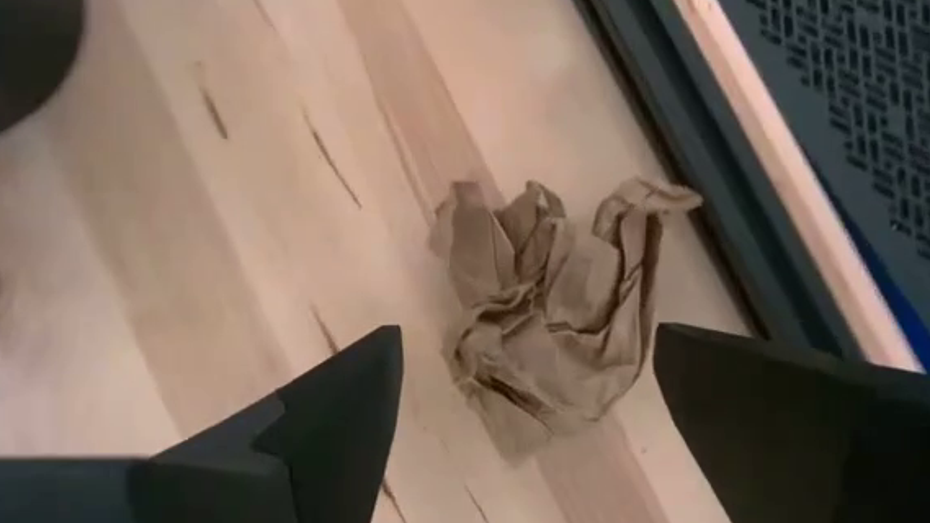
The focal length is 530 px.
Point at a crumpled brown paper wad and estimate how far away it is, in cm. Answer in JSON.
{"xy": [549, 301], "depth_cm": 16.5}
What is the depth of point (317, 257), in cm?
17.8
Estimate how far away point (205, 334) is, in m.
0.177
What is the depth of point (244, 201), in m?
0.180
